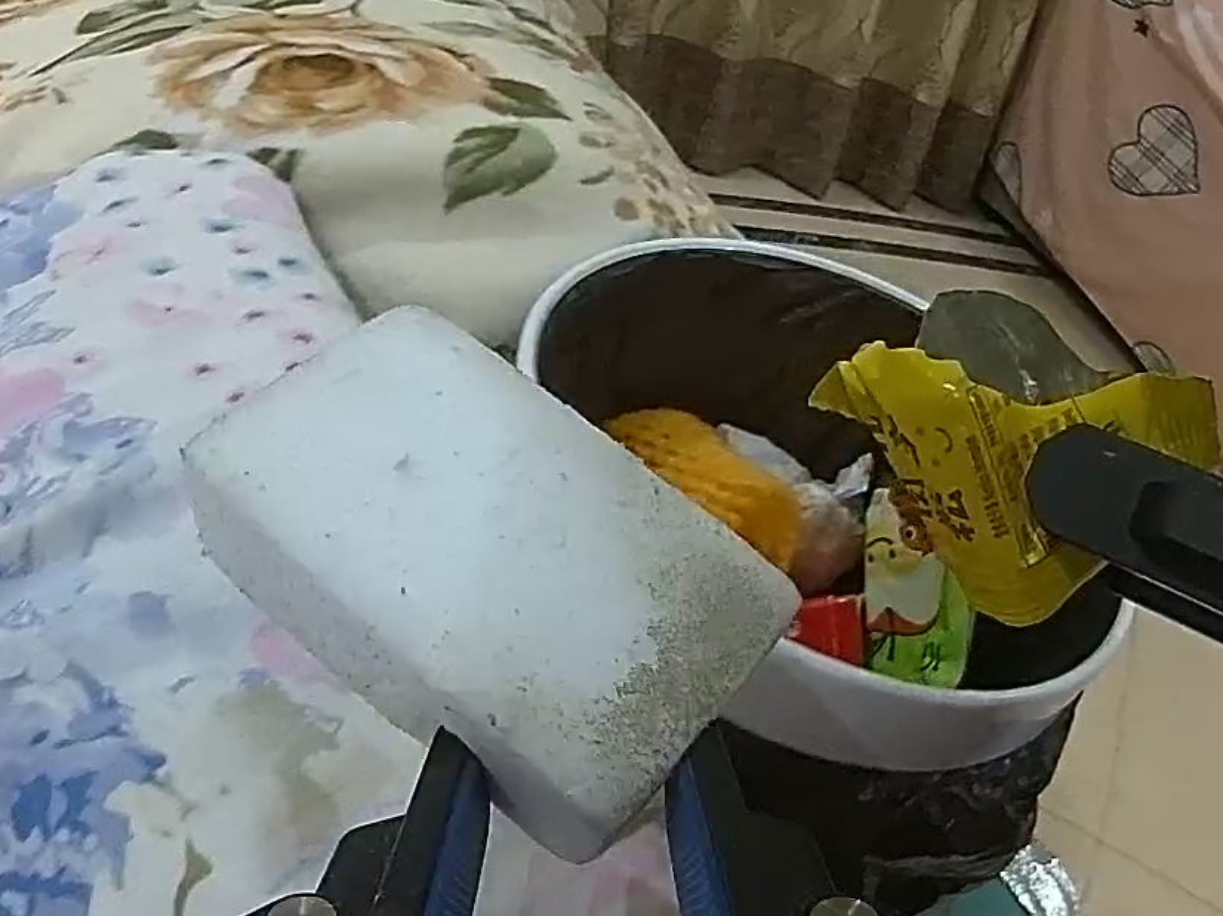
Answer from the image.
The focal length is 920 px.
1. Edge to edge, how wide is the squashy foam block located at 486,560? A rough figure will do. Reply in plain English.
The real-world width of the squashy foam block located at 486,560 is close to 2 inches.
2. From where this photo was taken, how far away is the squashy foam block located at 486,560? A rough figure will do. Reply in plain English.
Measured from the camera, the squashy foam block located at 486,560 is 5 inches away.
